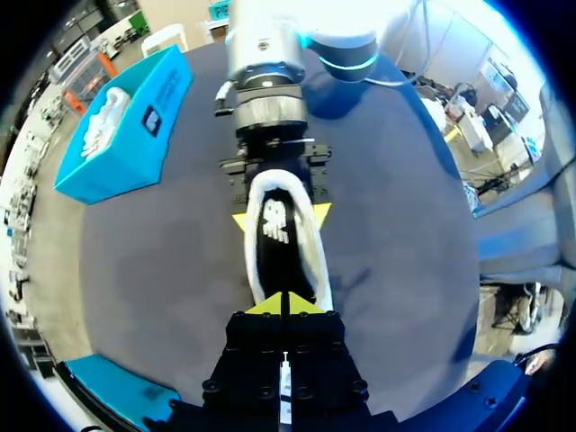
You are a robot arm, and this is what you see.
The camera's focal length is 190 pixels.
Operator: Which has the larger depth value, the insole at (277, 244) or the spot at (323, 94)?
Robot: The spot at (323, 94).
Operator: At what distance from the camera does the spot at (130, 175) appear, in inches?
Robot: ~10 inches.
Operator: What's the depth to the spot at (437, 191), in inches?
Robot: ~11 inches.
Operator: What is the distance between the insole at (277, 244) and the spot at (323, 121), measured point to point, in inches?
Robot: ~10 inches.
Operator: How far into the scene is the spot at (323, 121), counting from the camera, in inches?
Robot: ~13 inches.
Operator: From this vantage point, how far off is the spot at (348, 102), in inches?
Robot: ~13 inches.
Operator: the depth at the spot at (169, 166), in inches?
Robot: ~12 inches.
